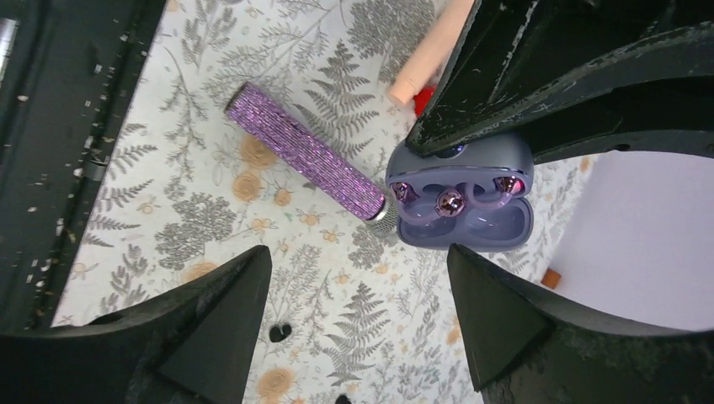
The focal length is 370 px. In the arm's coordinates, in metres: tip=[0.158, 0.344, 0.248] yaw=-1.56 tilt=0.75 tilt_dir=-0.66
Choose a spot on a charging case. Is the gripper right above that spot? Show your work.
Charging case: at (489, 231)
Where the gripper would land: (234, 159)
Error right in the image ≈ 0.055 m
Error up in the image ≈ 0.003 m
Image right, in the arm's axes = (cos(yaw), sin(yaw)) = (cos(-1.56), sin(-1.56)) = (0.011, -1.000)
Image up, in the arm's axes = (-sin(yaw), cos(yaw)) = (1.000, 0.011)
Move = error right × image right + error up × image up = 0.055 × (0.011, -1.000) + 0.003 × (1.000, 0.011) = (0.004, -0.055) m
Goal = tip + move = (0.158, 0.344) + (0.004, -0.055) = (0.162, 0.289) m
Distance to move = √(0.004² + (-0.055)²) = 0.055 m
Lined up (within 0.02 m)? 0.055 ≥ 0.02, so no
